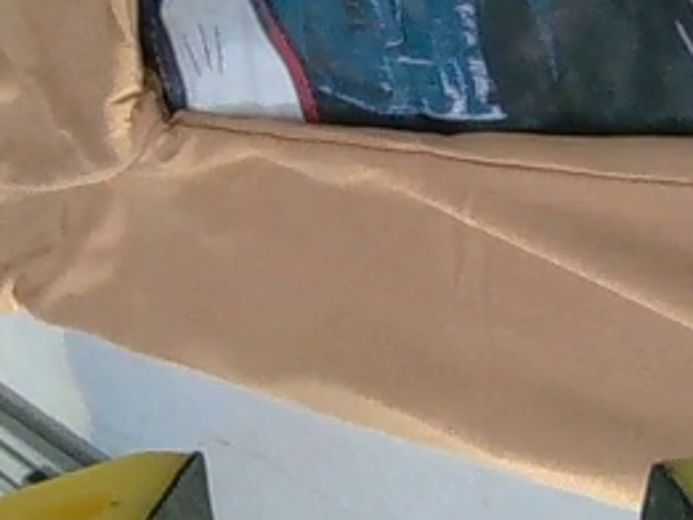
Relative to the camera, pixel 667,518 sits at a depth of 88 mm.
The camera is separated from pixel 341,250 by 307 mm.
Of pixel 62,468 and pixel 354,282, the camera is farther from pixel 62,468.
